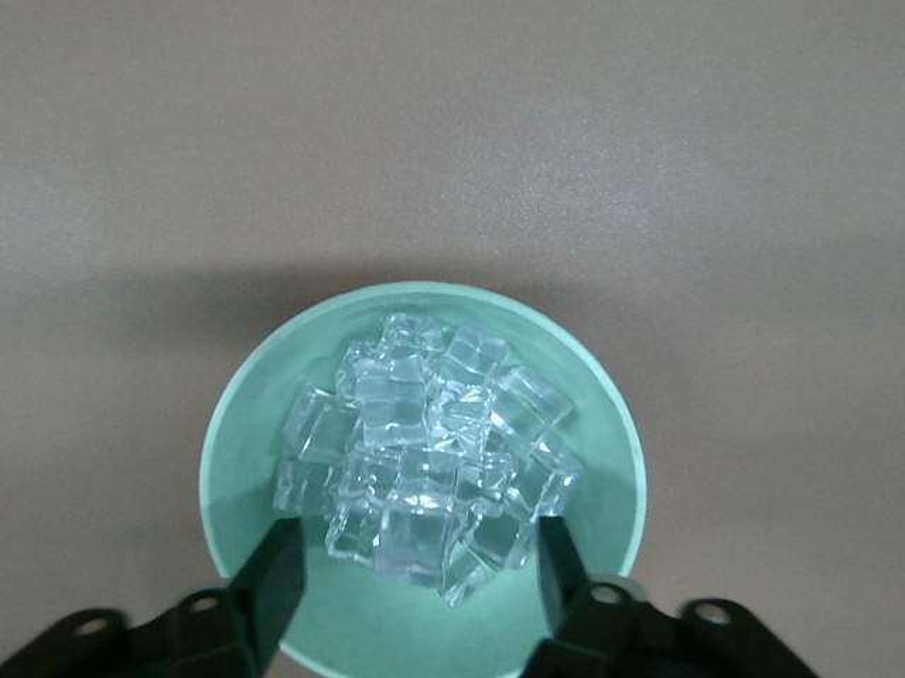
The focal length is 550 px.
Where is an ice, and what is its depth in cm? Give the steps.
Pixel: (303, 493)
Edges: (276, 484), (331, 491)
Apparent size = √((331 - 276)² + (491 - 484)²) = 55 px
Actual size ≈ 1.9 cm
Depth = focal length × actual size / apparent size = 550 × 1.9 / 55 = 19.0 cm
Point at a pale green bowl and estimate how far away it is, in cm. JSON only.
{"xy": [359, 627], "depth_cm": 19.1}
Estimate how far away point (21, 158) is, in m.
0.20
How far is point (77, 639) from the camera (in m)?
0.10
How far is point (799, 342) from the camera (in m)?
0.21
